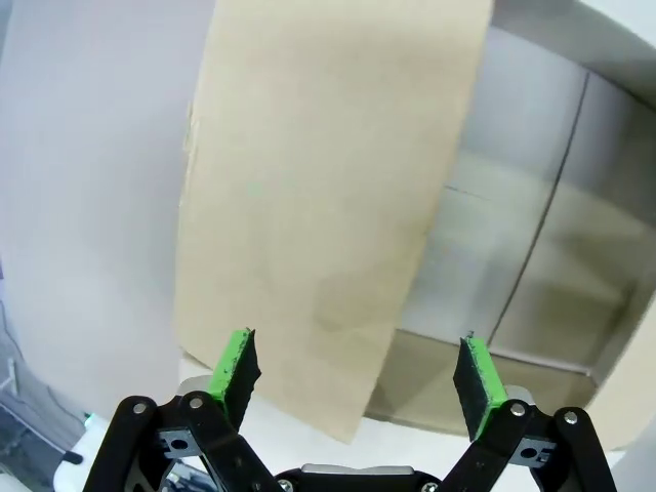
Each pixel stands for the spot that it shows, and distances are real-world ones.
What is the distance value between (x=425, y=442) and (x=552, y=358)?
16.7 centimetres

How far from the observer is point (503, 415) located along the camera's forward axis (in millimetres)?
91

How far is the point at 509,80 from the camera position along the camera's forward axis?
0.22m

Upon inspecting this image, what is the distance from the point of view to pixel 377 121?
139mm

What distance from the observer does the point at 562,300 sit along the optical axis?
0.890 feet

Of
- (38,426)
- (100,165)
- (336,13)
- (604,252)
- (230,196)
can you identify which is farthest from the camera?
(38,426)

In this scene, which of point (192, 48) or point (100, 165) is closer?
point (192, 48)

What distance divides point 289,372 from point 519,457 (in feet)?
0.43

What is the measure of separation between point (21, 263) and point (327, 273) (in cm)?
45.0

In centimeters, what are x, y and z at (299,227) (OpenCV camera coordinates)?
(-1.3, -1.1, 16.5)

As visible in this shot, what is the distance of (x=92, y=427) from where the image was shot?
1.645ft

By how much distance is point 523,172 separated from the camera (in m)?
0.24

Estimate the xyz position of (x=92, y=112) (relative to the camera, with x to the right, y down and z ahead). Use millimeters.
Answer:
(-223, -132, 284)

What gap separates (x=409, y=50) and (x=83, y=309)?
1.398ft

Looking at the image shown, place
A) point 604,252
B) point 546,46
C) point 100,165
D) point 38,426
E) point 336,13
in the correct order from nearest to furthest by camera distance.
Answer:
point 336,13
point 546,46
point 604,252
point 100,165
point 38,426

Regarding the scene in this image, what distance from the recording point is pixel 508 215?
25.8 cm

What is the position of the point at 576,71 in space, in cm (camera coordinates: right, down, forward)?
(18.3, -13.4, 21.0)

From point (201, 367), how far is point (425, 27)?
0.716 ft

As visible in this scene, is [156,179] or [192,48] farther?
[156,179]

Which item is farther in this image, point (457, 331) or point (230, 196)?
point (457, 331)

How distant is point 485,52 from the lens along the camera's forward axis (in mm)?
221

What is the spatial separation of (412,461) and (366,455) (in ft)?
0.10

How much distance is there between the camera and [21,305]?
1.300 ft
